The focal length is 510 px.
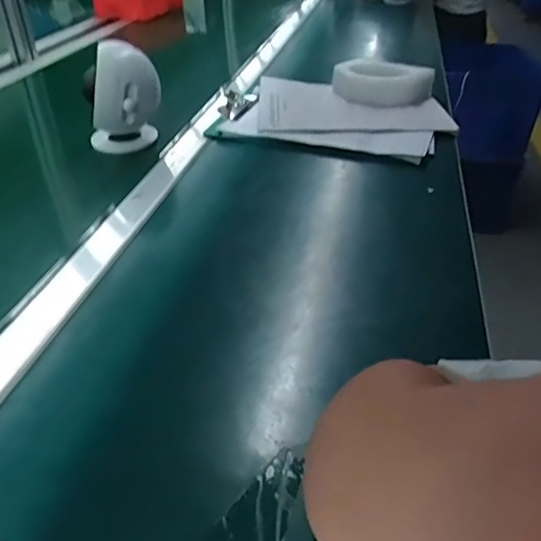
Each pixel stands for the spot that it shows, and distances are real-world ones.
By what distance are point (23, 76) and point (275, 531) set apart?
1.10 metres

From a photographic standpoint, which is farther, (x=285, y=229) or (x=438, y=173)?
(x=438, y=173)

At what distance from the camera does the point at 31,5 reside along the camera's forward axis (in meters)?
1.75

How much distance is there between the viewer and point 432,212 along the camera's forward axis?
573 mm

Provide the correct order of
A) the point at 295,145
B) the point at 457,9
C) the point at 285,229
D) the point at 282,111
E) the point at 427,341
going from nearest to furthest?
the point at 427,341 < the point at 285,229 < the point at 295,145 < the point at 282,111 < the point at 457,9

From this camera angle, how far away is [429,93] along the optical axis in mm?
858

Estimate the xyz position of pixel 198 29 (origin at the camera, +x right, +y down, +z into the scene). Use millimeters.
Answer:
(-272, -912, 1934)

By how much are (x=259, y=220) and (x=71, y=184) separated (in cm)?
82.3

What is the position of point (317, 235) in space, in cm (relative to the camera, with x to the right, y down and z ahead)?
(5.3, -3.8, 56.5)

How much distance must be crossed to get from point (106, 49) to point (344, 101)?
0.38 m

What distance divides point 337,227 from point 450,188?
0.515 feet

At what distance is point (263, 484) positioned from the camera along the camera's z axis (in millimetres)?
315

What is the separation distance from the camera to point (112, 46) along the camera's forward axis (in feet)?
2.09

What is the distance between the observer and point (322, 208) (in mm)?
596

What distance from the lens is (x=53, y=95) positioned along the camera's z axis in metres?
1.15

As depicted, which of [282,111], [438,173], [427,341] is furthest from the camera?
[282,111]

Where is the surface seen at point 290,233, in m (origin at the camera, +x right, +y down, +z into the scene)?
(0.023, -0.042, 0.575)

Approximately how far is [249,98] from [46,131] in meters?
0.58

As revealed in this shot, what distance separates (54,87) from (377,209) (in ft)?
2.92

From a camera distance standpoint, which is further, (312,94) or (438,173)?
(312,94)

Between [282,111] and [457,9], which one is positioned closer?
[282,111]

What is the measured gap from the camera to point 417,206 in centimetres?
59.2

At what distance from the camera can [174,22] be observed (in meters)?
1.57
